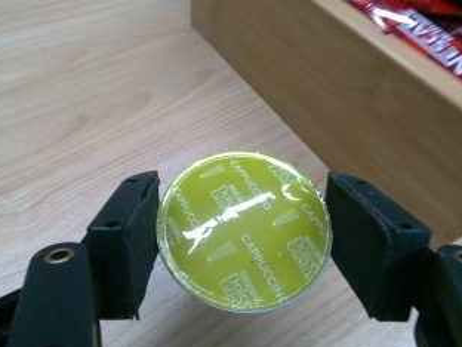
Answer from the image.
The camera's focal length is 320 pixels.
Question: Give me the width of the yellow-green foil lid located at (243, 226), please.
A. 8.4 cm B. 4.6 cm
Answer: B

